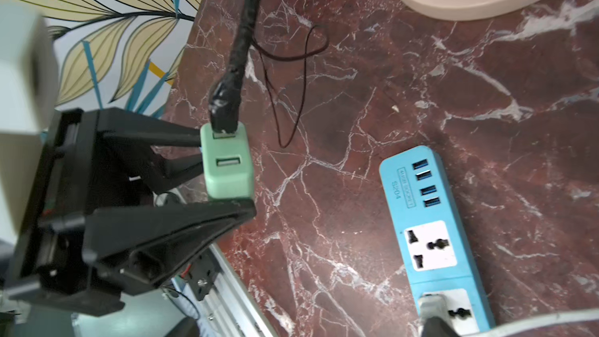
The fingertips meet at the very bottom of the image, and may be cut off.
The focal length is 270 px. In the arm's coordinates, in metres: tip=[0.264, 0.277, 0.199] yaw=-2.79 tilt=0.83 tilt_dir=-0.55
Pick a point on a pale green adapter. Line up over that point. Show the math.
Pale green adapter: pixel (226, 158)
Going straight down, the gripper lands at: (419, 269)
Offset right in the picture ≈ -0.061 m
Offset up in the picture ≈ 0.067 m
Picture right, in the arm's axes = (cos(yaw), sin(yaw)) = (cos(-2.79), sin(-2.79)) = (-0.939, -0.344)
Picture up, in the arm's axes = (-sin(yaw), cos(yaw)) = (0.344, -0.939)
Move = offset right * picture right + offset up * picture up = -0.061 * (-0.939, -0.344) + 0.067 * (0.344, -0.939) = (0.080, -0.042) m
Target = tip + move = (0.264, 0.277) + (0.080, -0.042) = (0.344, 0.235) m
Distance to move = sqrt(0.080^2 + (-0.042)^2) = 0.090 m
Lined up already (within 0.02 m)? 0.090 >= 0.02, so no
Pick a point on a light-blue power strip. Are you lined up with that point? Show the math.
Light-blue power strip: pixel (437, 255)
Going straight down, the gripper lands at: (419, 269)
Offset right in the picture ≈ 0.015 m
Offset up in the picture ≈ 0.012 m
Picture right, in the arm's axes = (cos(yaw), sin(yaw)) = (cos(-2.79), sin(-2.79)) = (-0.939, -0.344)
Picture up, in the arm's axes = (-sin(yaw), cos(yaw)) = (0.344, -0.939)
Move = offset right * picture right + offset up * picture up = 0.015 * (-0.939, -0.344) + 0.012 * (0.344, -0.939) = (-0.010, -0.016) m
Target = tip + move = (0.264, 0.277) + (-0.010, -0.016) = (0.254, 0.261) m
Distance to move = sqrt((-0.010)^2 + (-0.016)^2) = 0.019 m
Lined up (within 0.02 m)? 0.019 < 0.02, so yes
